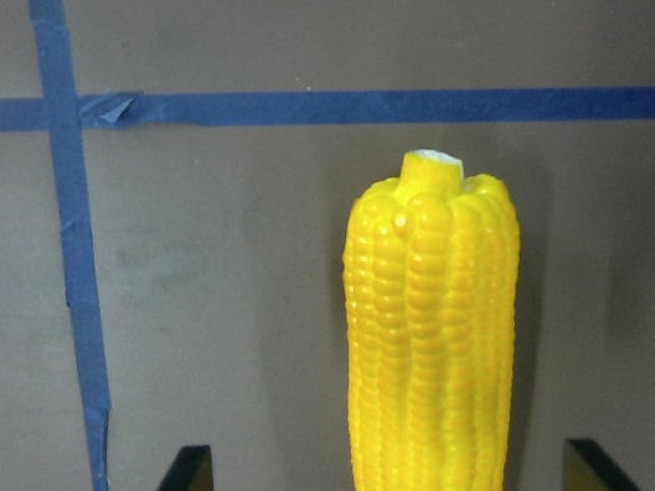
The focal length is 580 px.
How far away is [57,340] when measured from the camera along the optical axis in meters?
0.20

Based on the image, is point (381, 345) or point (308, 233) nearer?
point (381, 345)

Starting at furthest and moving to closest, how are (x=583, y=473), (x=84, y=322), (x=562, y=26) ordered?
1. (x=84, y=322)
2. (x=562, y=26)
3. (x=583, y=473)

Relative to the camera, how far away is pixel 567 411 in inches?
8.08

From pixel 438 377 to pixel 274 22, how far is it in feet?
0.37

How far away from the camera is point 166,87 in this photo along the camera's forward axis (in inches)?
6.97

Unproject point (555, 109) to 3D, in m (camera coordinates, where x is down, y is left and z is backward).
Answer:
(-0.043, -0.071, -0.179)

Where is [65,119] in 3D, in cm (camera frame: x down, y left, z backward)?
(-3.9, 8.1, -18.0)

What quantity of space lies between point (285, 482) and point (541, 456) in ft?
0.31

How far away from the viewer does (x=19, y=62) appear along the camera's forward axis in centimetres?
17.5

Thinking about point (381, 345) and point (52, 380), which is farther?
point (52, 380)

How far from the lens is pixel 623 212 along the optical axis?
18.7cm

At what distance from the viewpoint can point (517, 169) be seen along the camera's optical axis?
0.603 feet

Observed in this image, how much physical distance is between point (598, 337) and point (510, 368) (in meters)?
0.06

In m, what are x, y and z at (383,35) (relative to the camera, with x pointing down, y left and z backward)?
(-0.063, -0.017, -0.174)

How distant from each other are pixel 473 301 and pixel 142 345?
0.12m

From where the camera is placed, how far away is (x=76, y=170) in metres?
0.18

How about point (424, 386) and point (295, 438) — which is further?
point (295, 438)

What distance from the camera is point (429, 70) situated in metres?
0.18

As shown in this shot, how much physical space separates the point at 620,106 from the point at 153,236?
15.5cm

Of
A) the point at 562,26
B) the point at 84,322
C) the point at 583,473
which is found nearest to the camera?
the point at 583,473

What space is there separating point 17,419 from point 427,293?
0.16 meters

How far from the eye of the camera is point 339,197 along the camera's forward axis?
186mm
